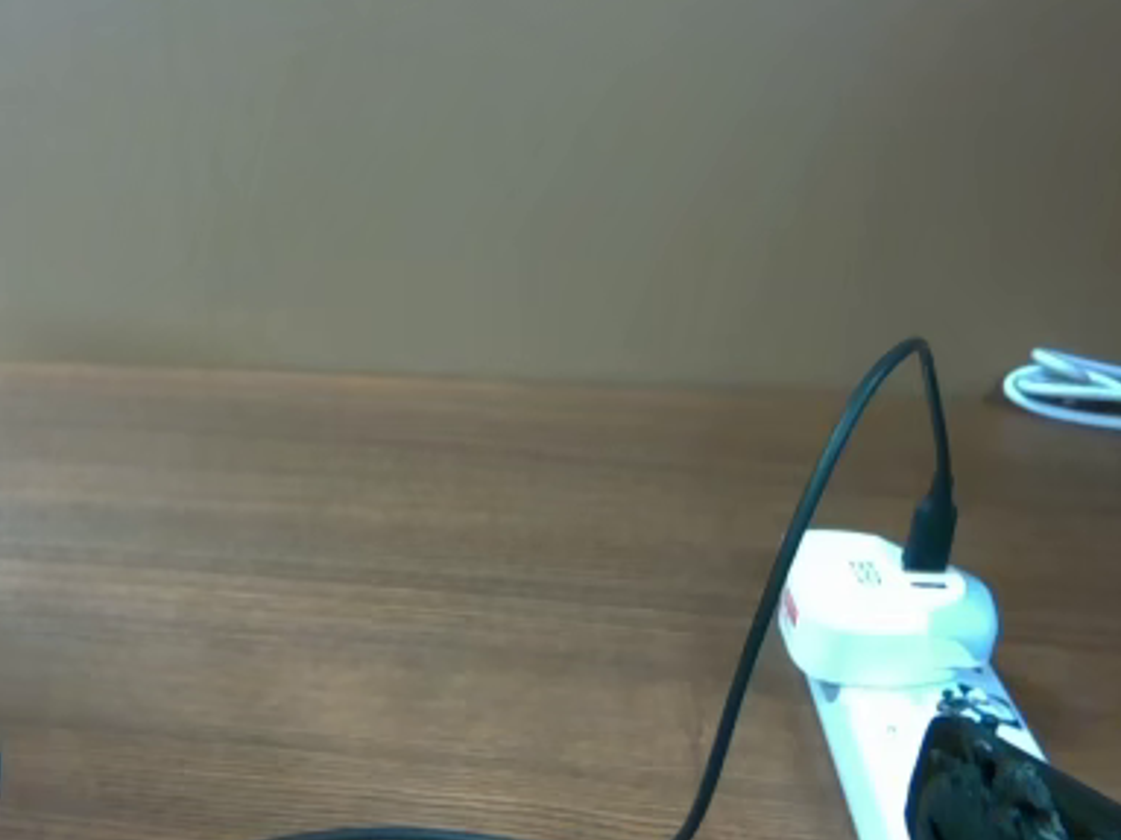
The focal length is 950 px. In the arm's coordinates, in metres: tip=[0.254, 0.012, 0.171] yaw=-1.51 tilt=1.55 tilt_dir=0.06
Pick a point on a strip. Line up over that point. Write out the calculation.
Strip: pixel (876, 744)
Going straight down, the gripper lands: below the image
Error right in the image: about 0.142 m
Error up in the image: about 0.166 m
Image right, in the arm's axes = (cos(yaw), sin(yaw)) = (cos(-1.51), sin(-1.51)) = (0.061, -0.998)
Image up, in the arm's axes = (-sin(yaw), cos(yaw)) = (0.998, 0.061)
Move = error right * image right + error up * image up = 0.142 * (0.061, -0.998) + 0.166 * (0.998, 0.061) = (0.174, -0.132) m
Target = tip + move = (0.254, 0.012) + (0.174, -0.132) = (0.428, -0.120) m
Length of the move = sqrt(0.174^2 + (-0.132)^2) = 0.218 m
Lined up before moving (within 0.02 m)? 0.218 >= 0.02, so no
